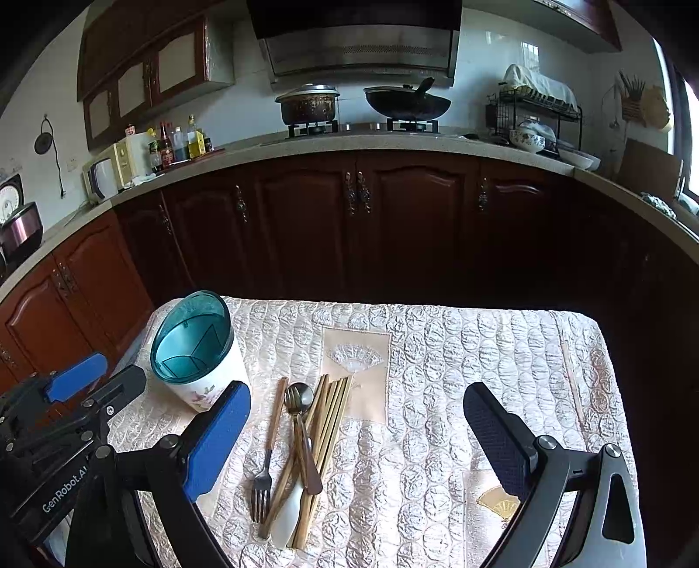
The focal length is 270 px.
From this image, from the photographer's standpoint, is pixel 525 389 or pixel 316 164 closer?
pixel 525 389

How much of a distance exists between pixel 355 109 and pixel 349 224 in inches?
28.00

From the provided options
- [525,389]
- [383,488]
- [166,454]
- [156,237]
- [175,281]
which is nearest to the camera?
[166,454]

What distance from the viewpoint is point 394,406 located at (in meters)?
0.34

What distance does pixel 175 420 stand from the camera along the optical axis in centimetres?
31.5

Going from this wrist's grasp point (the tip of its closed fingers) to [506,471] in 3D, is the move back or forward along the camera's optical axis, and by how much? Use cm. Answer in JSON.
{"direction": "back", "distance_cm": 6.1}

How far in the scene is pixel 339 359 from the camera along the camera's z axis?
1.290 ft

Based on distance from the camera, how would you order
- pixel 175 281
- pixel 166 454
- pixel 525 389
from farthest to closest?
pixel 175 281, pixel 525 389, pixel 166 454

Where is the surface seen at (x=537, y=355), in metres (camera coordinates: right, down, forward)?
(0.284, 0.069, 0.339)

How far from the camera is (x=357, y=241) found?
3.090 ft

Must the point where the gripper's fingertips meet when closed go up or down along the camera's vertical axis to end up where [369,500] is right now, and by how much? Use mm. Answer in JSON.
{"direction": "down", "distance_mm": 168}

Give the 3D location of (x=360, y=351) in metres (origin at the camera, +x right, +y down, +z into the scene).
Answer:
(0.013, 0.060, 0.392)

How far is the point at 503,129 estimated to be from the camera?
939 mm

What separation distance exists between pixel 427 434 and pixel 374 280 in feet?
2.57

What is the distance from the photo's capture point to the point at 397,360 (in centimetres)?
37.6

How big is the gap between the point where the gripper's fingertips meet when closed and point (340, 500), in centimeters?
20.8

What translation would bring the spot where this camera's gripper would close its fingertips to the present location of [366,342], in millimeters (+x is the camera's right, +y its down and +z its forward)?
(20, 10, 264)

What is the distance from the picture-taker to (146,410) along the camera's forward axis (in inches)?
12.69

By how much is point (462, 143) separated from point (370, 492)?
88.7 cm

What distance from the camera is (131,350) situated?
43.13 inches

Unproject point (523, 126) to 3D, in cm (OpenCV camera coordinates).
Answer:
(75.4, -80.9, 79.4)

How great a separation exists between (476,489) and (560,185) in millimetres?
1007

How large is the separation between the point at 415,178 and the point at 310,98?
1.643ft

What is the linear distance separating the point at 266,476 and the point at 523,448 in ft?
0.97

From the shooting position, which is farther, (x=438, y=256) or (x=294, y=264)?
(x=294, y=264)

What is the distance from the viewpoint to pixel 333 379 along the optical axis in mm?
378
